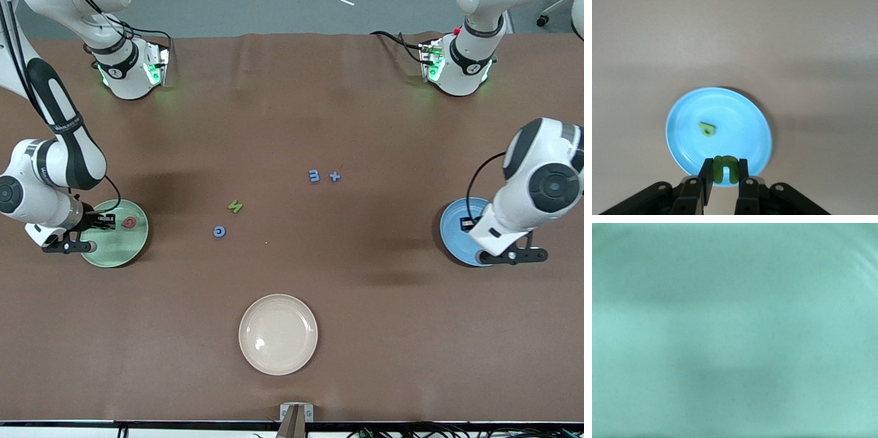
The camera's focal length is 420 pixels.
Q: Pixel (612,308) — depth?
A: 16.5 cm
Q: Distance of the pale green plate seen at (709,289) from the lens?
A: 15.7 cm
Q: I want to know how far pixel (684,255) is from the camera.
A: 15.4 cm
